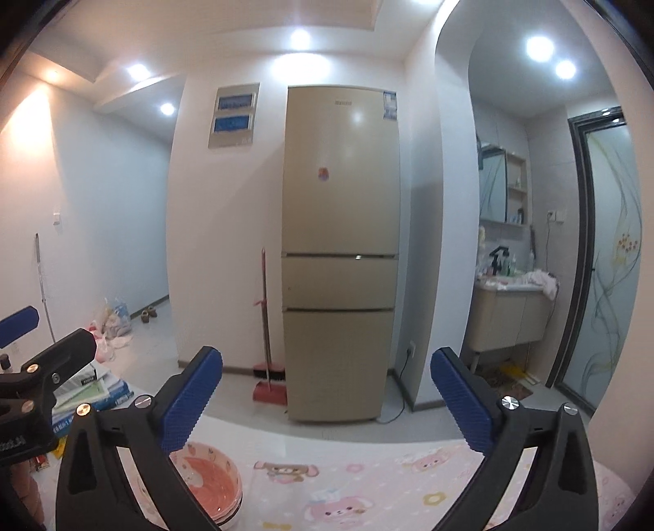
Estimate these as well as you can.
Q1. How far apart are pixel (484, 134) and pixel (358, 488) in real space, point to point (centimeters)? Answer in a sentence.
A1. They're about 219.5 centimetres apart.

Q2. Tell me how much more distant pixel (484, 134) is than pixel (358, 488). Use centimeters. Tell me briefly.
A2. Around 119.1 centimetres deeper.

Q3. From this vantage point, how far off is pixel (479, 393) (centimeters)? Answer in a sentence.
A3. It's roughly 7.3 centimetres from the lens.

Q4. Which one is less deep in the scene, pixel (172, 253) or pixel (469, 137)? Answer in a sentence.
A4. It's pixel (469, 137).

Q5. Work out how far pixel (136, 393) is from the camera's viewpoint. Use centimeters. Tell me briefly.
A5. About 39.0 centimetres.

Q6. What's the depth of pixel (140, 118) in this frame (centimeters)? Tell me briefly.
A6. Roughly 180.8 centimetres from the viewpoint.

